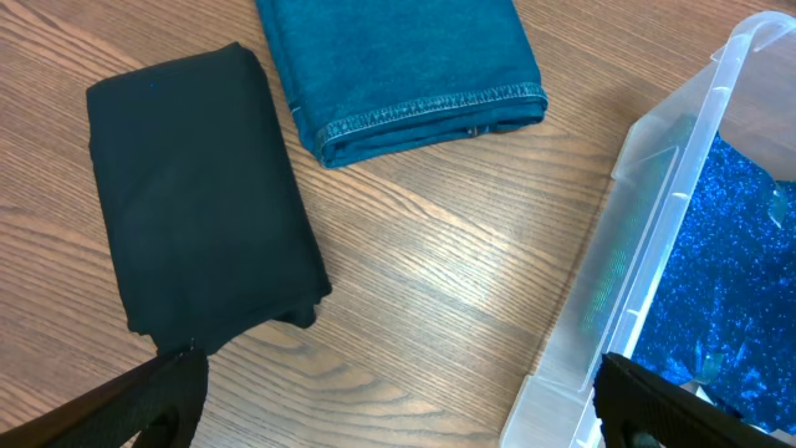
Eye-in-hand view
### Would the black cloth at (217, 254) get closer to the centre if the camera's view shifted right?
no

### Bucketing x into two bins where bin 0 is the left half, which does the black cloth at (217, 254) fall in, column 0 or column 1?
column 0

